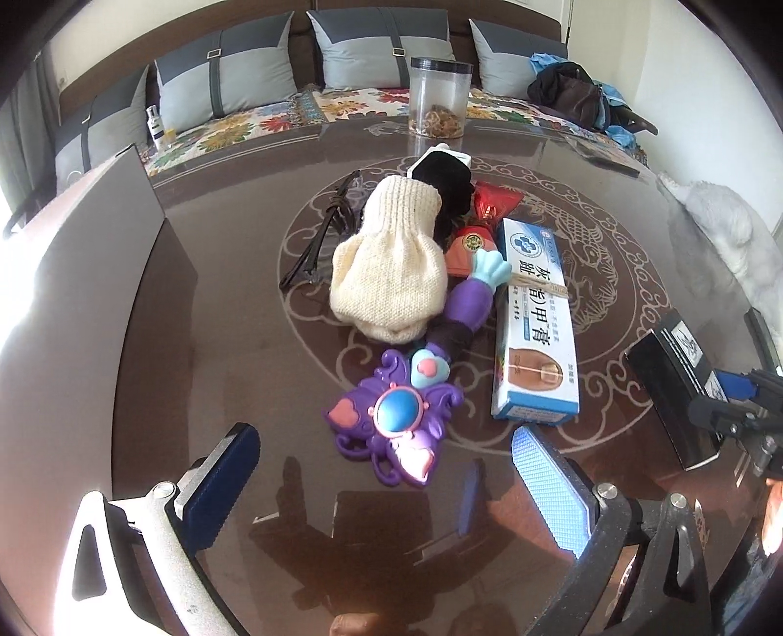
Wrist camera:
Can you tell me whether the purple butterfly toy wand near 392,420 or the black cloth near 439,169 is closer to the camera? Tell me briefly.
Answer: The purple butterfly toy wand.
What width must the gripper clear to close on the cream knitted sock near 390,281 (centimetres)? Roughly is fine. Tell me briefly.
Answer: 6 cm
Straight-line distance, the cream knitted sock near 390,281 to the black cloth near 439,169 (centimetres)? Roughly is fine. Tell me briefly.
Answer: Just about 13 cm.
